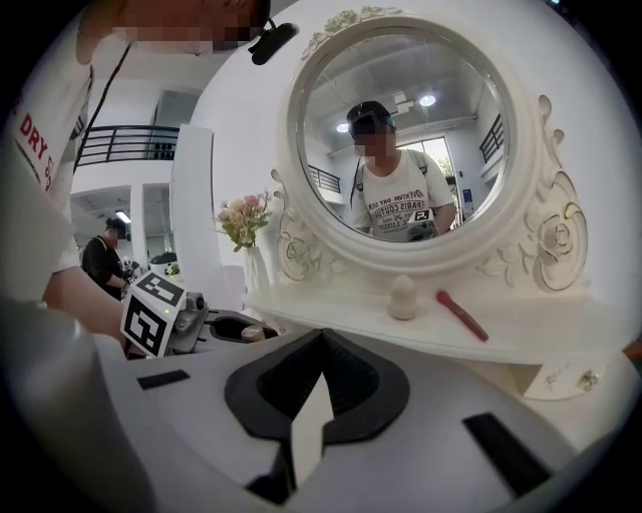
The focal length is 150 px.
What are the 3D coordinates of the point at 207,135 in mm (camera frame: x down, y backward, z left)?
(-887, -783, 852)

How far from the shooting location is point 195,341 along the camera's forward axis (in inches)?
4.83

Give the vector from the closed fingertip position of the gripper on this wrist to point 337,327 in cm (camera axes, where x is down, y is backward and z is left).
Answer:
(4.9, -9.4, -2.9)

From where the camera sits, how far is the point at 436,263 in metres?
0.197

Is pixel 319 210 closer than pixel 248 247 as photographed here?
Yes

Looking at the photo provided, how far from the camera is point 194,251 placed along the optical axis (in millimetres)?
791

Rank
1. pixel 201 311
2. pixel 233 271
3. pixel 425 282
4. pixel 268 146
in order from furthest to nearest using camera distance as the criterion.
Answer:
pixel 233 271, pixel 268 146, pixel 425 282, pixel 201 311

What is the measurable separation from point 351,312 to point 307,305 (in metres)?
0.092

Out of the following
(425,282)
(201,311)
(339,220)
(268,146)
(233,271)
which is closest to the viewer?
(201,311)

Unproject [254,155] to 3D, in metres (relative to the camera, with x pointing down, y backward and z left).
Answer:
(-0.351, -0.452, 0.239)

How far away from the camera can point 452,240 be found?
18.1cm

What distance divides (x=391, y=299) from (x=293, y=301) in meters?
0.203

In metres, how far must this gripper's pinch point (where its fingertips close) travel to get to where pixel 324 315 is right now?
0.142

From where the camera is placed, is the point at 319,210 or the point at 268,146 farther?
the point at 268,146

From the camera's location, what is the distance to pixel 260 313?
32.6 centimetres

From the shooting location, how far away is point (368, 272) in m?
0.282

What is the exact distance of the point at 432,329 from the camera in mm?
151

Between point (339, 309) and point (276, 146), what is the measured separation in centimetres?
43.7

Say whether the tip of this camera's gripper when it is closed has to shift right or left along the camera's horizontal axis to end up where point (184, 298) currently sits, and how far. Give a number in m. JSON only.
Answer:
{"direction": "left", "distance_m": 0.175}

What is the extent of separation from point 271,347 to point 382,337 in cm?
14.6

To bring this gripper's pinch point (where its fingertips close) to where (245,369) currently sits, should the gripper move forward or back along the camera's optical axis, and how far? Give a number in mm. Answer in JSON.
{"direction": "back", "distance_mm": 57}

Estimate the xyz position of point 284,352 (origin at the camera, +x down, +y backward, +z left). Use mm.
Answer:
(49, -67, 19)

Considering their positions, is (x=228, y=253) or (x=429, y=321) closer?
(x=429, y=321)

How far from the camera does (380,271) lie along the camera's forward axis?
10.18 inches

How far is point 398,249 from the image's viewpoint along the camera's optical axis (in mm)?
233

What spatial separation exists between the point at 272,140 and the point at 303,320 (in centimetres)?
48.5

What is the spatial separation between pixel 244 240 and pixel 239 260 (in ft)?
1.275
